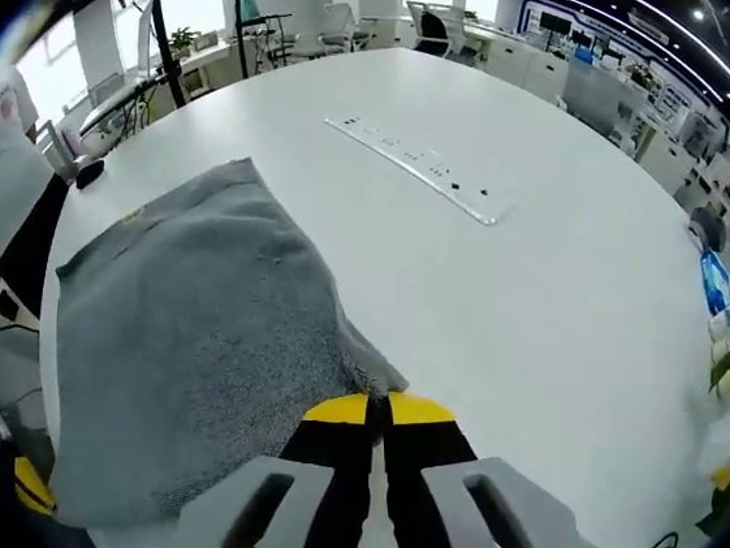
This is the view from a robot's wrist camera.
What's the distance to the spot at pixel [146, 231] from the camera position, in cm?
23.8
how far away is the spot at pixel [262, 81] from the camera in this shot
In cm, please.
53.7
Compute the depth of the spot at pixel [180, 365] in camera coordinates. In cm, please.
16.1
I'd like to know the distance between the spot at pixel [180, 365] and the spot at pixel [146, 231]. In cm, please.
17.9
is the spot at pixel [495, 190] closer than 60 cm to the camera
yes
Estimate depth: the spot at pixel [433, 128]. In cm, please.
35.9
